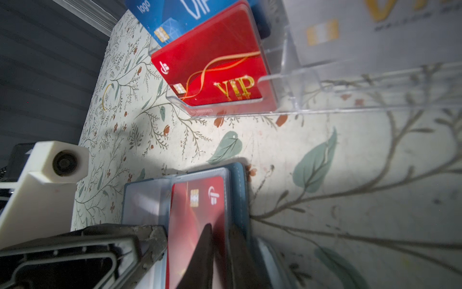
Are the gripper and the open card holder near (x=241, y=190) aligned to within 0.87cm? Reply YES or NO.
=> NO.
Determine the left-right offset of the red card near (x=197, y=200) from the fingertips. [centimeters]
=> 1.6cm to the left.
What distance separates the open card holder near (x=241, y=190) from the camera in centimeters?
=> 10.1cm.
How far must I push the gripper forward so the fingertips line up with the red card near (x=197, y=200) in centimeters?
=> 2.0cm.
